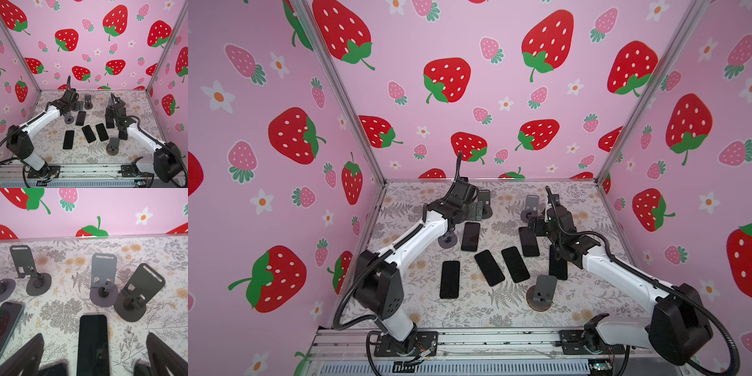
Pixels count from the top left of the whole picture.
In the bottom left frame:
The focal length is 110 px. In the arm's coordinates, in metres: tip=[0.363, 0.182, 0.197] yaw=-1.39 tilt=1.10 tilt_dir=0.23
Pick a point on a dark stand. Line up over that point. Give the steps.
Dark stand: at (141, 289)
Where the gripper would land: (100, 352)
Error right in the picture ≈ 0.092 m
Error up in the picture ≈ 0.098 m
Picture right, in the arm's axes = (cos(yaw), sin(yaw)) = (cos(-1.39), sin(-1.39)) = (0.180, -0.984)
Picture up, in the arm's axes = (-sin(yaw), cos(yaw)) = (0.984, 0.180)
Move = error right × picture right + error up × picture up = 0.092 × (0.180, -0.984) + 0.098 × (0.984, 0.180) = (0.113, -0.073) m
Target = tip + move = (0.363, 0.182) + (0.113, -0.073) = (0.476, 0.109) m
Length of the move = √(0.113² + (-0.073)²) = 0.135 m
Lined up before moving (within 0.02 m)? 0.135 ≥ 0.02, so no
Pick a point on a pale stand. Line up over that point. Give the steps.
Pale stand: at (103, 275)
Where the gripper would land: (100, 352)
Error right in the picture ≈ 0.014 m
Error up in the picture ≈ 0.140 m
Picture right, in the arm's axes = (cos(yaw), sin(yaw)) = (cos(-1.39), sin(-1.39)) = (0.180, -0.984)
Picture up, in the arm's axes = (-sin(yaw), cos(yaw)) = (0.984, 0.180)
Move = error right × picture right + error up × picture up = 0.014 × (0.180, -0.984) + 0.140 × (0.984, 0.180) = (0.140, 0.011) m
Target = tip + move = (0.363, 0.182) + (0.140, 0.011) = (0.503, 0.193) m
Length of the move = √(0.140² + 0.011²) = 0.140 m
Lined up before moving (within 0.02 m)? 0.140 ≥ 0.02, so no
